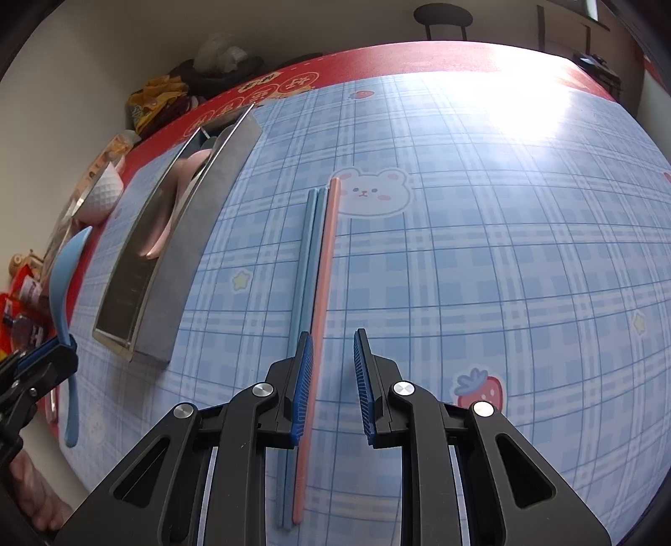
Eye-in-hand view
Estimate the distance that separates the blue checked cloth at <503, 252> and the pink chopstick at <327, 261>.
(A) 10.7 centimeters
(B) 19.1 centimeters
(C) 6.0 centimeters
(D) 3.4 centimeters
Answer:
(A)
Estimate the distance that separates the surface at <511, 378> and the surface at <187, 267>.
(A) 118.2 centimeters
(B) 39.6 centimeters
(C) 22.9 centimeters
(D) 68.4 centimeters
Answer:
(C)
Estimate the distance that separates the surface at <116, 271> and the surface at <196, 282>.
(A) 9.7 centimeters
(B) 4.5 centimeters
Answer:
(A)
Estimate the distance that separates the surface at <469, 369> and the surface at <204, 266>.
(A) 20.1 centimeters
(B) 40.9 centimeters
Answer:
(A)
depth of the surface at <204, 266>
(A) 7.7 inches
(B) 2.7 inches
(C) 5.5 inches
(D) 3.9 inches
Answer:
(A)
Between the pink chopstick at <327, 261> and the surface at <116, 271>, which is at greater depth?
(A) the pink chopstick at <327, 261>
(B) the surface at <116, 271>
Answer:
(B)
